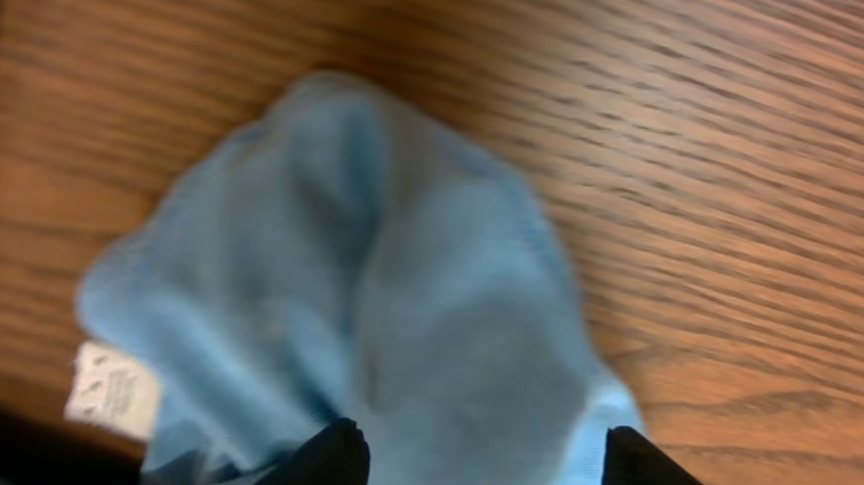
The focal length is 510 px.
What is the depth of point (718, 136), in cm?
11.8
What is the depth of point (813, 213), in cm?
12.4
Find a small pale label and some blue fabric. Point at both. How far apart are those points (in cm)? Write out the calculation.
Small pale label: pixel (115, 397), depth ≈ 14.2 cm
Blue fabric: pixel (339, 282), depth ≈ 12.0 cm
Difference across the image ≈ 7.8 cm
Depth difference = 14.2 - 12.0 = 2.2 cm
Total distance = sqrt(difference across the image^2 + depth difference^2) = sqrt(7.8^2 + 2.2^2) = 8.1 cm
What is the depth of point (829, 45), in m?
0.112
